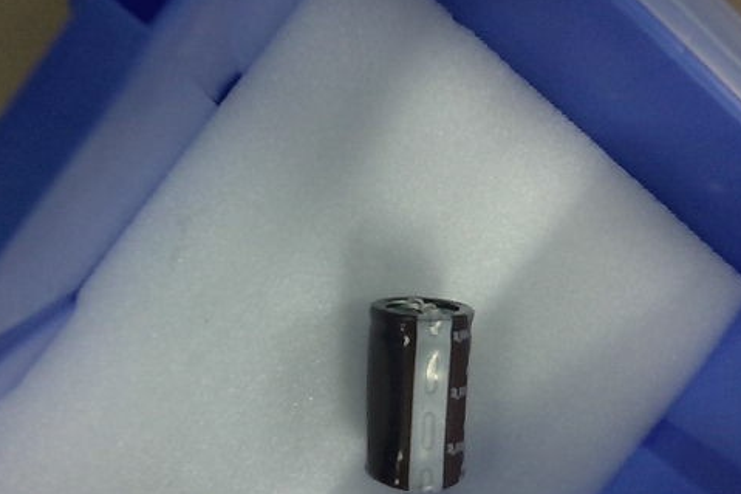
estimated width of the capacitor (cm):
3.1
the capacitor estimated length (cm):
5.9
